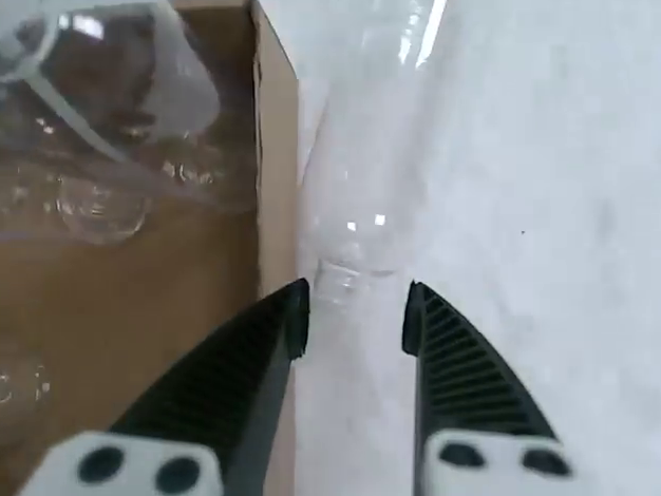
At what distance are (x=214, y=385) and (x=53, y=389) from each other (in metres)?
0.143

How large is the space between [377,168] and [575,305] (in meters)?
0.091

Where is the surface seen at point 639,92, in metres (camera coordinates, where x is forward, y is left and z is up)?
(0.178, -0.117, 0.059)

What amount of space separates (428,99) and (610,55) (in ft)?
0.230

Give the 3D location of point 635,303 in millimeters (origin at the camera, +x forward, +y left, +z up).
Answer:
(169, -109, -20)

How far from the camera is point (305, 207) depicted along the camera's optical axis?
19.7 centimetres

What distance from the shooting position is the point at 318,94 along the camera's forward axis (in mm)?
203

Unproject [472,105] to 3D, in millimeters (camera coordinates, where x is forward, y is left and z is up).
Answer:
(188, -56, 57)

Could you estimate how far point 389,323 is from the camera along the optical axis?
0.619 ft

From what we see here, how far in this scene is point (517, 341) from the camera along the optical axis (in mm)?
177

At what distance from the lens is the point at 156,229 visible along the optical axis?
20.3 cm

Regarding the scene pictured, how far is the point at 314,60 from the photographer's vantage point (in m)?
0.205

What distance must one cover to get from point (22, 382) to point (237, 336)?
0.144 meters

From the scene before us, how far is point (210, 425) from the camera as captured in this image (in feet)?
0.287

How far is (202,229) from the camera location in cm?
20.0

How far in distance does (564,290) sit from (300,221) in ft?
0.341

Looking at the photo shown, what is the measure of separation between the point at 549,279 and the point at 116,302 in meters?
0.173

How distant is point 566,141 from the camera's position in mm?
179
